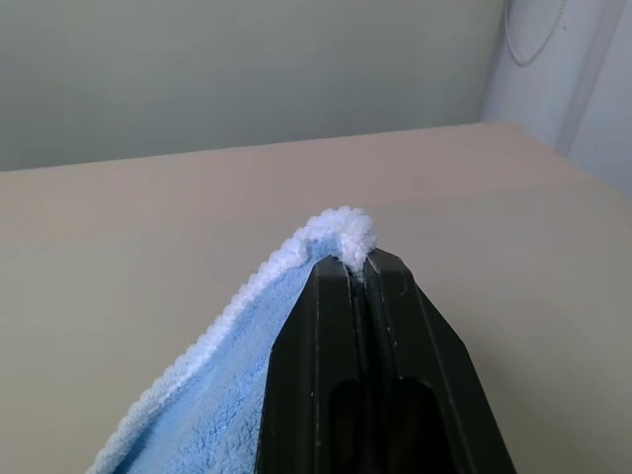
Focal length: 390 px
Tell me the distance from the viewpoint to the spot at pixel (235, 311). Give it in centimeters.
12.4 cm.
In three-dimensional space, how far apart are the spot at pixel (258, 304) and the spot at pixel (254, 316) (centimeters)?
0.4 cm.
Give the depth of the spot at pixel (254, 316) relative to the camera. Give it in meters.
0.119 m.
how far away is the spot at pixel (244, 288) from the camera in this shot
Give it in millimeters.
127 mm.
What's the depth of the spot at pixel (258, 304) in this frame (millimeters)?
120 mm.
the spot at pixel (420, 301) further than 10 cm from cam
No.
